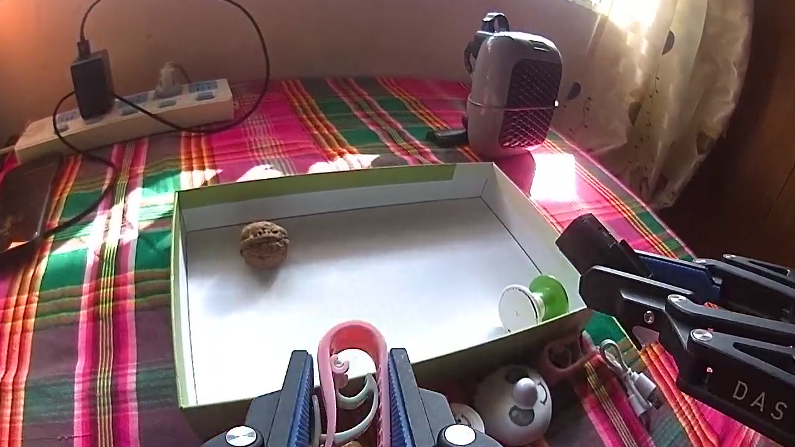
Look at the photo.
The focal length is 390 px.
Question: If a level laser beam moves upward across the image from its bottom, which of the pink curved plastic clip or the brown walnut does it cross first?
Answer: the pink curved plastic clip

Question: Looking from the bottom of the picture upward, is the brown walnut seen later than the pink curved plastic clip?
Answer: yes

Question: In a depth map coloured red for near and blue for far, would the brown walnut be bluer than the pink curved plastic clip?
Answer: yes

